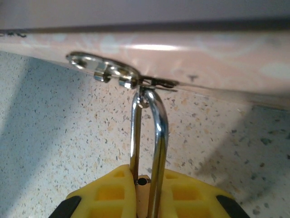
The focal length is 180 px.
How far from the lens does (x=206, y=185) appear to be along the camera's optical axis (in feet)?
0.230

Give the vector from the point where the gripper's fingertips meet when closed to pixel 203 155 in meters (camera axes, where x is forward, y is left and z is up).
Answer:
(0.009, -0.032, 0.009)

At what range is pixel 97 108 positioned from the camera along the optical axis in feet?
0.511

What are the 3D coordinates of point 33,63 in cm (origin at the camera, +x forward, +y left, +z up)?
(23.7, 15.1, 6.4)

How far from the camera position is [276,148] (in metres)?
0.083

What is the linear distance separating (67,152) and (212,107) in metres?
0.144

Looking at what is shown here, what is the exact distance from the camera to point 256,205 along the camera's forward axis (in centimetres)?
8.6

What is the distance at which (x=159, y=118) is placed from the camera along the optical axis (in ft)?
0.201

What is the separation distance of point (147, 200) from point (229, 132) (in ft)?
0.181

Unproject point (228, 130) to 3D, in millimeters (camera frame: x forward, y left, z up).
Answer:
(96, -45, -11)

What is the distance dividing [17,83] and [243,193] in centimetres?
30.7

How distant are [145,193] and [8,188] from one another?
26.4 cm

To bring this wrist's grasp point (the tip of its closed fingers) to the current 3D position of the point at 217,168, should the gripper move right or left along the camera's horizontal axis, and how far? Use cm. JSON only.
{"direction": "right", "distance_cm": 3.8}

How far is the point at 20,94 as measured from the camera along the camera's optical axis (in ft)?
0.822

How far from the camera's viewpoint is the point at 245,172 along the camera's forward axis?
9.0 cm

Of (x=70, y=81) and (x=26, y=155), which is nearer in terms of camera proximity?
(x=70, y=81)

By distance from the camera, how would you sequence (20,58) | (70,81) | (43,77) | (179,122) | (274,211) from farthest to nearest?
(20,58) → (43,77) → (70,81) → (179,122) → (274,211)

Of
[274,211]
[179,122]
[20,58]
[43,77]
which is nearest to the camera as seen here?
[274,211]

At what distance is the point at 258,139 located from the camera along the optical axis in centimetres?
8.8

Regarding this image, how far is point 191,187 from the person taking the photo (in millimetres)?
71

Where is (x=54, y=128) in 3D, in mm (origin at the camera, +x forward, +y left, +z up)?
(192, 99, -20)

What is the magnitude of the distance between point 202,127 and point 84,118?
0.109 metres

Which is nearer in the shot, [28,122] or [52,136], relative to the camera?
[52,136]

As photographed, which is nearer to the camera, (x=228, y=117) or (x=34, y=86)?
(x=228, y=117)

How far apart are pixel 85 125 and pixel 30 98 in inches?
4.86

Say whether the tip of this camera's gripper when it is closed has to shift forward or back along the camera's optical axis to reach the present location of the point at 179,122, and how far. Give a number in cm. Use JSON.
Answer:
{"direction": "forward", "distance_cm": 1.9}

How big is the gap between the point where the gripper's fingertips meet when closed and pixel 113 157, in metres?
0.054
